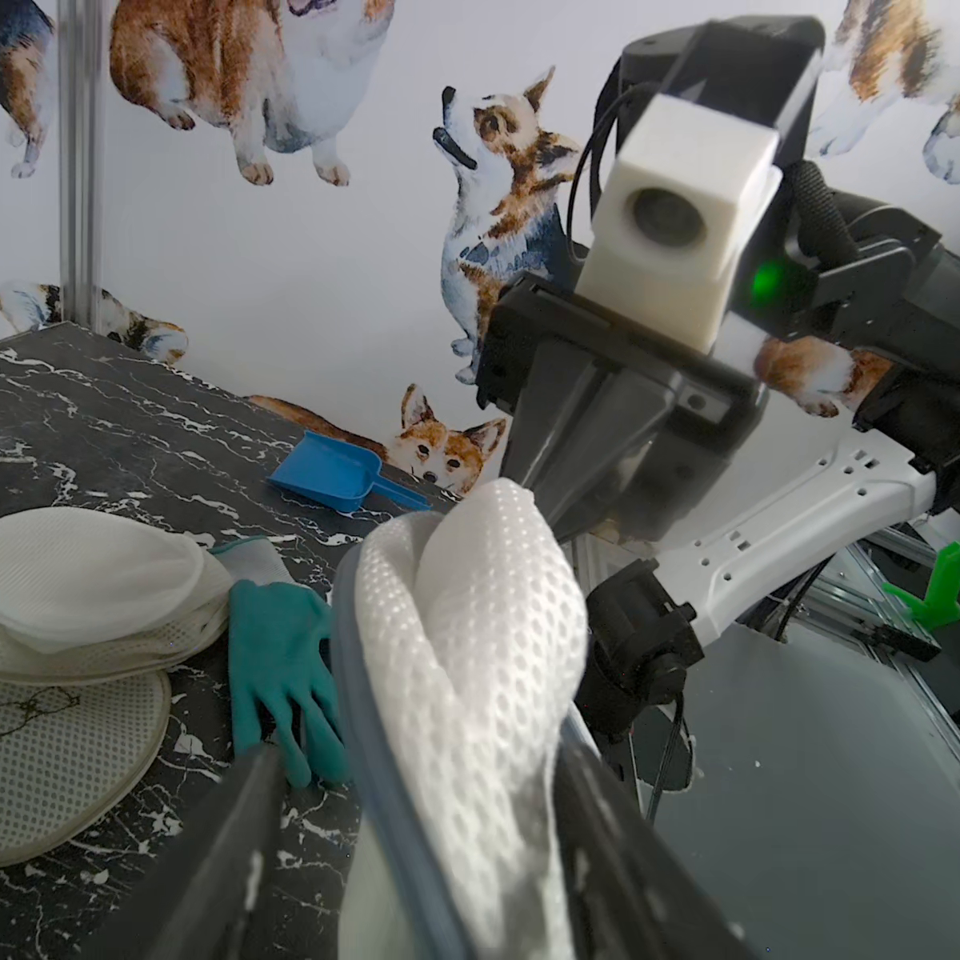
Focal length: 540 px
How far must I push the gripper forward so the fingertips line up with the teal glove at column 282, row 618? Round it. Tell me briefly.
Close to 0.30 meters.
To get my fingers lined up with the teal glove, which way and how far do I move sideways? Round it. Tell me briefly.
I'd say 0.12 meters to the left.
